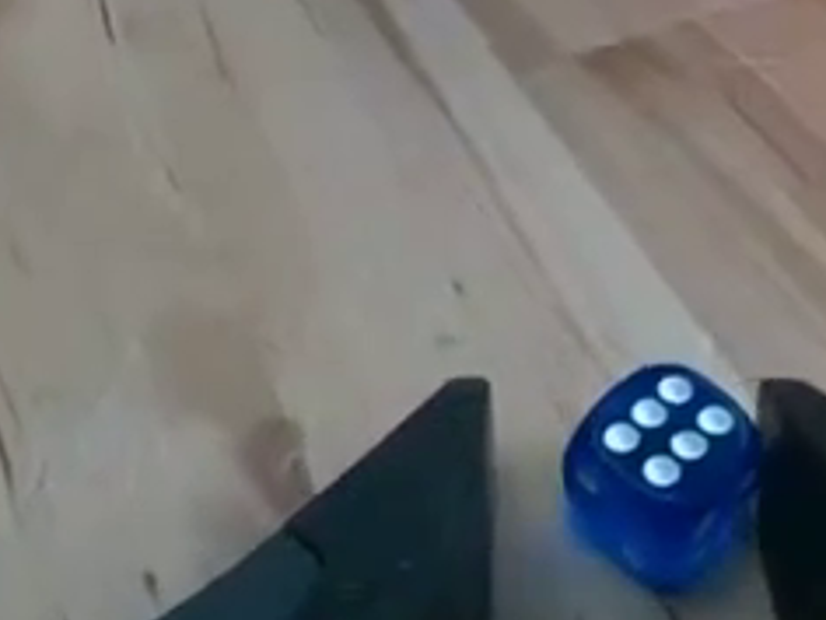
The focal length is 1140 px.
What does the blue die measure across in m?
0.016 m
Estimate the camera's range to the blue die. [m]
0.090 m
